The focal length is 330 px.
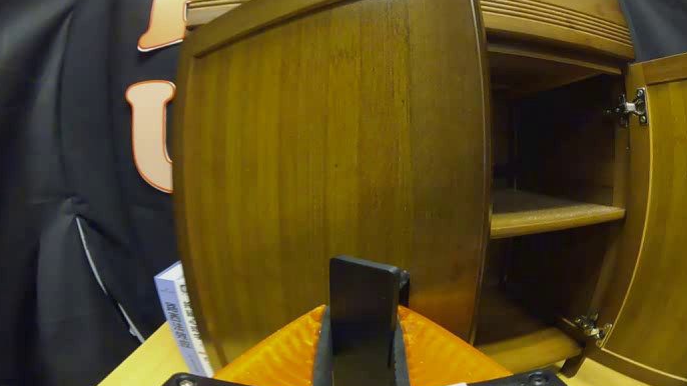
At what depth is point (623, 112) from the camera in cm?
28.5

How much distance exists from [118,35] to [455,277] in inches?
38.36

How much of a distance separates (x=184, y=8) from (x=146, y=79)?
222 mm

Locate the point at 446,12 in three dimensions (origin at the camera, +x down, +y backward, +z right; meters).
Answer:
(-0.095, -0.122, 0.048)

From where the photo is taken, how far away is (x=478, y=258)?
131mm

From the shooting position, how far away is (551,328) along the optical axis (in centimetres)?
44.5

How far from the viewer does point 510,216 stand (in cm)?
34.9

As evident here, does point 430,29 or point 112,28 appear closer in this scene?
point 430,29

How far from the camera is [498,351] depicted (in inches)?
16.79

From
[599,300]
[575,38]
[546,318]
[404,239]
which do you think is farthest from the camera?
[546,318]

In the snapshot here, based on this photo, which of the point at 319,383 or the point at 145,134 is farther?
the point at 145,134

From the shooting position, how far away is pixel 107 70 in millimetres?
648

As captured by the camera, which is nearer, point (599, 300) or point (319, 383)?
point (319, 383)

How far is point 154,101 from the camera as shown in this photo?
638 millimetres

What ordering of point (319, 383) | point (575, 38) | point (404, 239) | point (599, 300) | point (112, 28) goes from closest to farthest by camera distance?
point (319, 383) → point (404, 239) → point (575, 38) → point (599, 300) → point (112, 28)

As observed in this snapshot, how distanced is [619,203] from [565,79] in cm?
22.2

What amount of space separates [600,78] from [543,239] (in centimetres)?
35.6

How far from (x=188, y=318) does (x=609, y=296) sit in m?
0.628

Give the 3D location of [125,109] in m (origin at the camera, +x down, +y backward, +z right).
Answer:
(-0.218, -0.653, -0.559)

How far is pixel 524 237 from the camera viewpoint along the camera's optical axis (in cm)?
61.0

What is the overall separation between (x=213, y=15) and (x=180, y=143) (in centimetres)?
14.7

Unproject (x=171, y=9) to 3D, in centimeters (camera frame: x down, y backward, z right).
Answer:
(-50.2, -59.4, -44.4)

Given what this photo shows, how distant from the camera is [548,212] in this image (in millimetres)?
354
